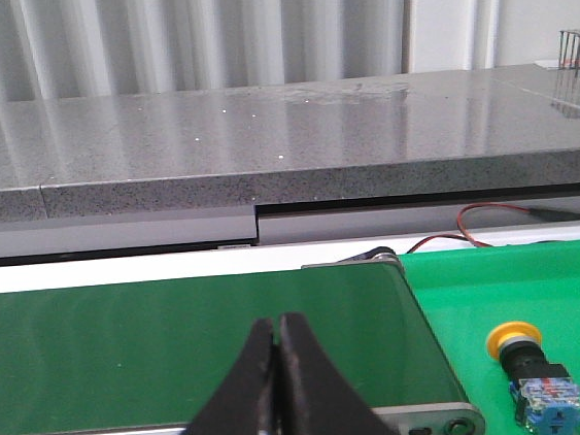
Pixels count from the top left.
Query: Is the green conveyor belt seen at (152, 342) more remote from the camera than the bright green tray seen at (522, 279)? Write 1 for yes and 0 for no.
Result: 0
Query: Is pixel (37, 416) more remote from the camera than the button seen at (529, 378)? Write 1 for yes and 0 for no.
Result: 0
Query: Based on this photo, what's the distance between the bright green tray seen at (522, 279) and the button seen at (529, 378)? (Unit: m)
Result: 0.177
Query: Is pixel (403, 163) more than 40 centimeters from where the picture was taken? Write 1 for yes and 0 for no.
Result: 1
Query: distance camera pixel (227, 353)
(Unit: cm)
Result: 31.1
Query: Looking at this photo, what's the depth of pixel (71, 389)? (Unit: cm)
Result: 28.8
